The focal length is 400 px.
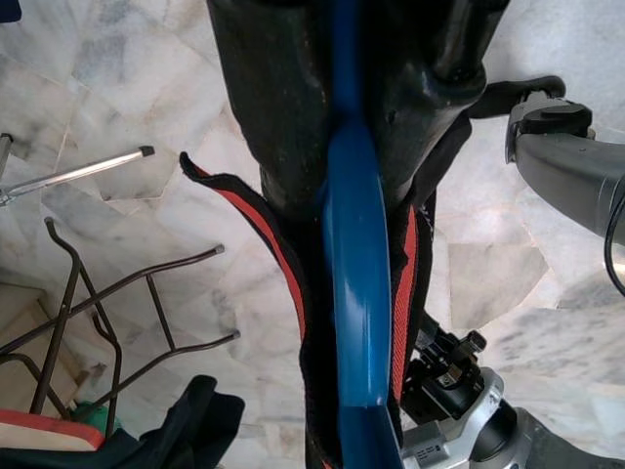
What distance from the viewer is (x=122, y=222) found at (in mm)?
1068

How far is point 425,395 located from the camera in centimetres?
32.9

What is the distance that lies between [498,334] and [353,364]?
1.117 m

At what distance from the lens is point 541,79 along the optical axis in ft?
2.254

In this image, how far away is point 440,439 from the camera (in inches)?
11.98

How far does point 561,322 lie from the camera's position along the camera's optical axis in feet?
3.473

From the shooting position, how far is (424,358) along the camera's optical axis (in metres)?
0.340

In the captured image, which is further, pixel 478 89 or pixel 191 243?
pixel 191 243

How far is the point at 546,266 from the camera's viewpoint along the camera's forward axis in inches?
37.16

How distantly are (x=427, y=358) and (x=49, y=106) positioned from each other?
100.2 cm

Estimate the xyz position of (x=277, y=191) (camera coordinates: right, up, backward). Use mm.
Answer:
(-6, 6, -68)

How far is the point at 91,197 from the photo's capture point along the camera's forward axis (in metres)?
1.034

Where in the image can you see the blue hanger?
(351, 293)

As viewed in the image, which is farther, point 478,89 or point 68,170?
point 68,170

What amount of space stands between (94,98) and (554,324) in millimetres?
1287

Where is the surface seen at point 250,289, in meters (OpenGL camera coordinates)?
(-0.166, -0.162, -1.054)

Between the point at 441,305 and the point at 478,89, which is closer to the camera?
the point at 478,89

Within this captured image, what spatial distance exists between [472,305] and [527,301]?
137 millimetres
